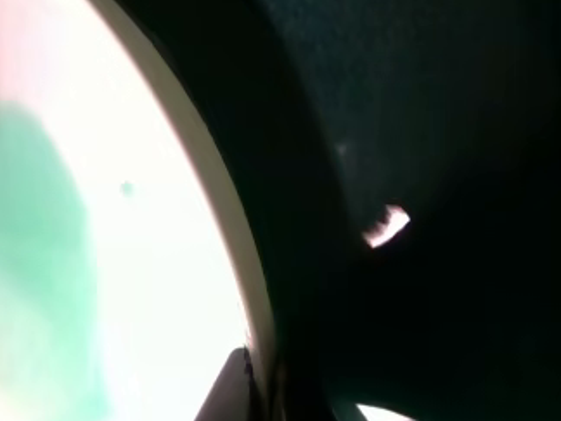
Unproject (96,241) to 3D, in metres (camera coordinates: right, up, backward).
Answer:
(-0.039, -0.007, -0.119)

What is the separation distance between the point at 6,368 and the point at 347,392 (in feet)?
0.316

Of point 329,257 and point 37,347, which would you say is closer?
point 329,257

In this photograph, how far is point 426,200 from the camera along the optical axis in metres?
0.087

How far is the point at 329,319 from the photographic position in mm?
98

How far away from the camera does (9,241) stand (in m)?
0.132

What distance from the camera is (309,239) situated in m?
0.095

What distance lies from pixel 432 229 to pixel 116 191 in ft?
0.200

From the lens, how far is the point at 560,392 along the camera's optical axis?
0.282 ft

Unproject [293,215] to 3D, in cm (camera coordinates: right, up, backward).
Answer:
(0.2, -0.1, -9.5)

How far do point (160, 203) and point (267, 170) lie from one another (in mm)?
24

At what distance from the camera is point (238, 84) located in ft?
0.304

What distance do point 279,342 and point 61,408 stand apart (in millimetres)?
72

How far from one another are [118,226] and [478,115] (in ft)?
0.236

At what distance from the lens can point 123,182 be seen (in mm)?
109

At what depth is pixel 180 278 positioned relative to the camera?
4.29 inches

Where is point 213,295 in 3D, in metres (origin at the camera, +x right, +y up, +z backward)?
(-0.012, -0.016, -0.105)

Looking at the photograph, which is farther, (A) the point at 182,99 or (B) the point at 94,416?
(B) the point at 94,416

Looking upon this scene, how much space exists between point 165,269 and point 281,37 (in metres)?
0.050

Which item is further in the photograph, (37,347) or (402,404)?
(37,347)

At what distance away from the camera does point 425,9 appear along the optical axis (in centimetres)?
7.9
